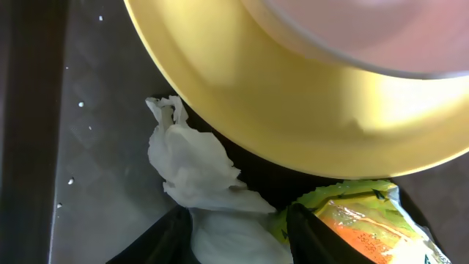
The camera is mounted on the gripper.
The yellow plate at pixel 294,95 is the destination. Which way should the yellow-green snack wrapper at pixel 366,219 be pushed: left or right?
Left.
Going from the crumpled white tissue at pixel 195,165 to the yellow-green snack wrapper at pixel 366,219, what are the camera-frame left/right, up/down and forward/back distances?
7 cm to the right, 2 cm down, 1 cm forward.
relative to the crumpled white tissue at pixel 195,165, is the yellow plate at pixel 294,95 down or up in the photo
Up.
